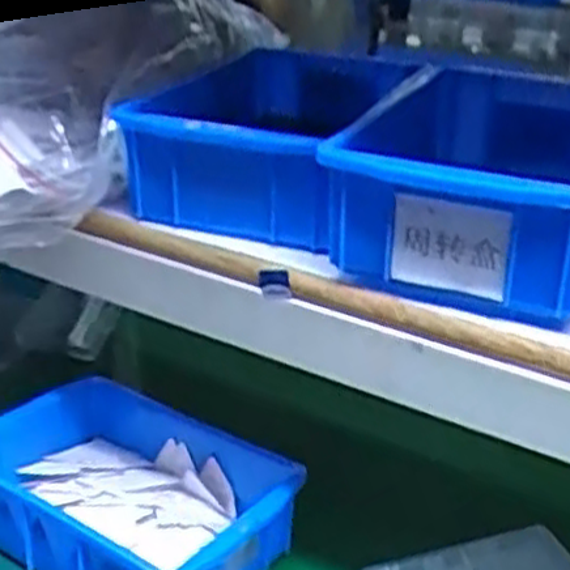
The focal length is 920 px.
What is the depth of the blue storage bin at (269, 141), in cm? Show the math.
Opposite edges: (131, 209), (425, 71)
Real span ≈ 19.3 cm
Span in pixels = √((425 - 131)² + (209 - 71)²) = 325 px
Depth = focal length · real span / span in pixels = 920 · 19.3 / 325 = 54.6 cm
